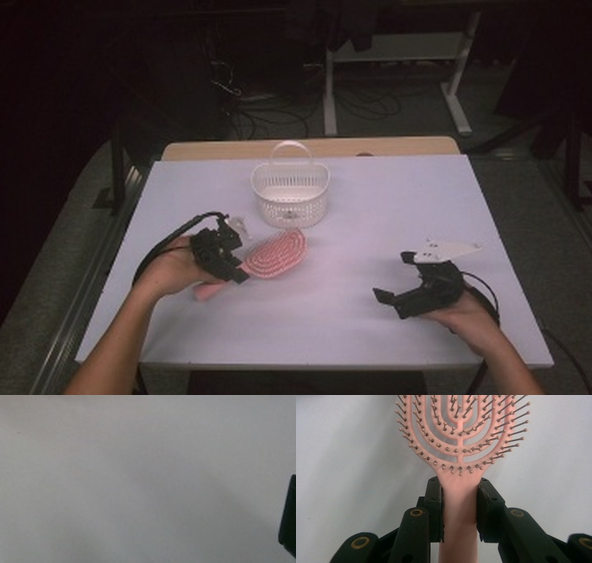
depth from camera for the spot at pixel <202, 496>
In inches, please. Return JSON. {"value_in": 7.0}
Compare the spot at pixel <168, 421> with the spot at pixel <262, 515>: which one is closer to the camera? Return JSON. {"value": "spot at pixel <262, 515>"}
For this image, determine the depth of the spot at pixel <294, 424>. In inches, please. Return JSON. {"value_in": 8.4}
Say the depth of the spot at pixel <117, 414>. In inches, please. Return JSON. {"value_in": 8.5}
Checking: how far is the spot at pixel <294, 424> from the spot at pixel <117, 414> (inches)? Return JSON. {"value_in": 4.7}
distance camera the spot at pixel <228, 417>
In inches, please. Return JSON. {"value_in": 8.5}
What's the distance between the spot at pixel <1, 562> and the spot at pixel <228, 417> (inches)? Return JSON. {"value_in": 6.8}
